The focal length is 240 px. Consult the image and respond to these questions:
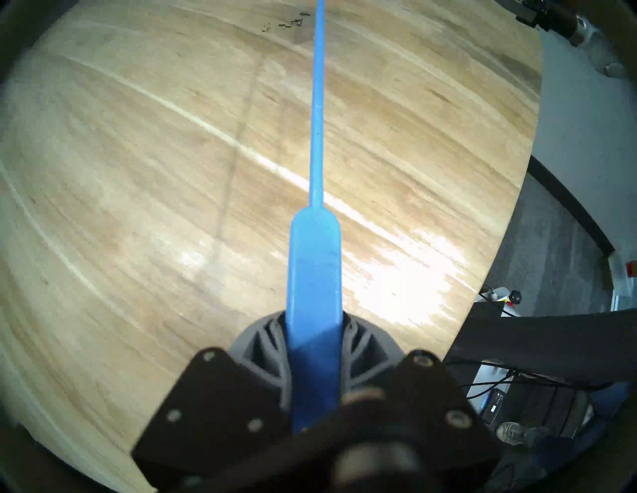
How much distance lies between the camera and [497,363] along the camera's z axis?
44.1 centimetres

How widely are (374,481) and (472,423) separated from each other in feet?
0.10

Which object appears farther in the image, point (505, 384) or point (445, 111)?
point (505, 384)

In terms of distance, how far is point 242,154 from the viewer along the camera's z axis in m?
0.24

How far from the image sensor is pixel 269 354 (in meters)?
0.09

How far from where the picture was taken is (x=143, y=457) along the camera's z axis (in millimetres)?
40

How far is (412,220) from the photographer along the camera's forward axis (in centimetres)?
24.9

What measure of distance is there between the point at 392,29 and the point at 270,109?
0.27 metres

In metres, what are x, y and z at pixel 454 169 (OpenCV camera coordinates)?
(0.163, -0.090, 0.273)

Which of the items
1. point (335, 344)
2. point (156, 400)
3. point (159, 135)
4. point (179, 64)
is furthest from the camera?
point (179, 64)

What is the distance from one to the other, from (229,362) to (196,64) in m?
0.35

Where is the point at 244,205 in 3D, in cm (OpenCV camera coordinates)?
(-7.0, -3.8, 22.9)

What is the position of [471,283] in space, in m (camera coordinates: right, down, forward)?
(0.163, 0.041, 0.241)

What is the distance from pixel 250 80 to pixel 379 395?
1.071ft

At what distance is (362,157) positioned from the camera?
0.850 ft

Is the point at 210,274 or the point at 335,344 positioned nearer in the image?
the point at 335,344

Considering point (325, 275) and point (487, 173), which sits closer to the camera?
point (325, 275)

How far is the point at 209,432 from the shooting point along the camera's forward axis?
50mm

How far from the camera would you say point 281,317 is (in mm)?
109

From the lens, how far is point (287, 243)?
22.6 centimetres

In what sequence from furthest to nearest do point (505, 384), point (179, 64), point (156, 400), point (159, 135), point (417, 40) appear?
point (505, 384), point (417, 40), point (179, 64), point (159, 135), point (156, 400)

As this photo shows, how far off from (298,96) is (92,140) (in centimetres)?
24.4

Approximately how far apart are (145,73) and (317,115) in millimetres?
275
